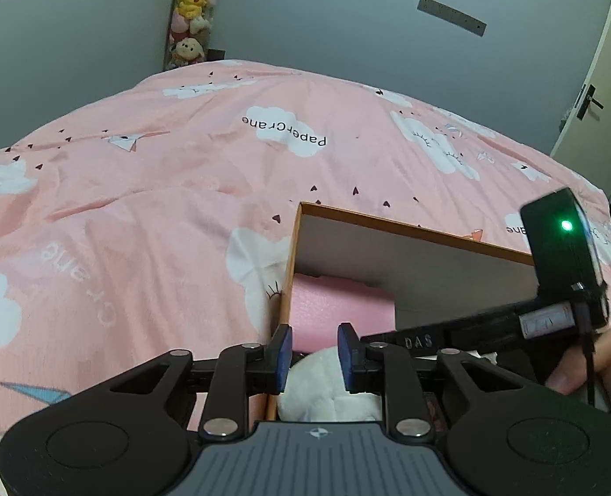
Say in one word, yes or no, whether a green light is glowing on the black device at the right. Yes
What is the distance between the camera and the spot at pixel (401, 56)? Approximately 1.64m.
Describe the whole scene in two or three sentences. A black gripper reaches toward an open box holding a pink item and something white, while part of a hand shows at the right edge beside a black device. Behind the box is a bed covered in pink fabric printed with white clouds and lettering. Plush toys sit in the far corner by a grey wall, and part of a door is visible on the right.
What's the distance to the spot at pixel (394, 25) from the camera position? Approximately 1.53m.
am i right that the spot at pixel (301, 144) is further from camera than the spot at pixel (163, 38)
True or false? False.
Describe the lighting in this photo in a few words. Soft, fairly even indoor light.
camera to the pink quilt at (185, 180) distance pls Approximately 0.38m.
